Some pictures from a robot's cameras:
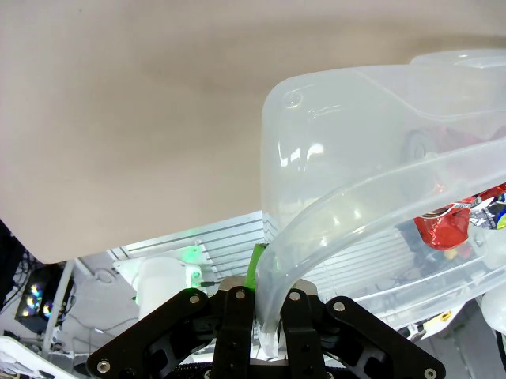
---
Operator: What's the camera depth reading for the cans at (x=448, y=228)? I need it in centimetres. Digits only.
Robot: 22.9
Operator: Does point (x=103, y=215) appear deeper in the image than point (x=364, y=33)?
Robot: Yes
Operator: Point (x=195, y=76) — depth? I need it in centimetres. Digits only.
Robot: 28.9
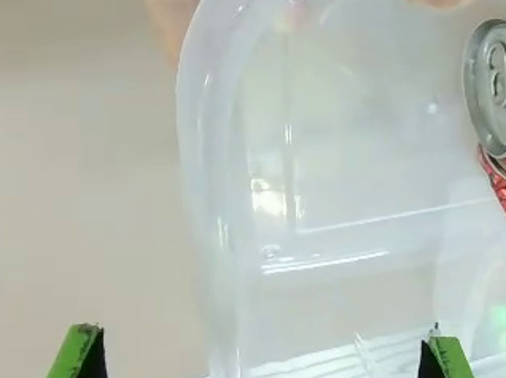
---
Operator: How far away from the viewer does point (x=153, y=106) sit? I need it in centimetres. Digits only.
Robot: 37.4
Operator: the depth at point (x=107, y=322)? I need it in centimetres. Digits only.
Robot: 47.6
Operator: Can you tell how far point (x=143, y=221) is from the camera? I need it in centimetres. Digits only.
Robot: 42.4
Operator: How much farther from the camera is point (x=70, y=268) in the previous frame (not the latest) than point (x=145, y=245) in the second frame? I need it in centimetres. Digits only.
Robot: 116.2
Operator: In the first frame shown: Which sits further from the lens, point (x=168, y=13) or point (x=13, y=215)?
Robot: point (x=13, y=215)
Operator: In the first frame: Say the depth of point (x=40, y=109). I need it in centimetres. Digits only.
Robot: 27.7
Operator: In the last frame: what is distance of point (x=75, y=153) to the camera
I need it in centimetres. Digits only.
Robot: 38.0
